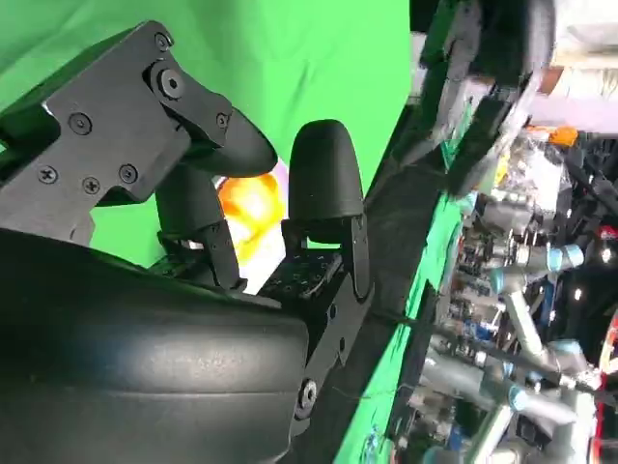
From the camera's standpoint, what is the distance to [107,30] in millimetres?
214

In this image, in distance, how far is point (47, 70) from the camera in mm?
193

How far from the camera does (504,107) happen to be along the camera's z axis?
0.217 meters

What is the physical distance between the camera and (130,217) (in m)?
0.246

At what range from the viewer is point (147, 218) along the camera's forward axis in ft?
0.842
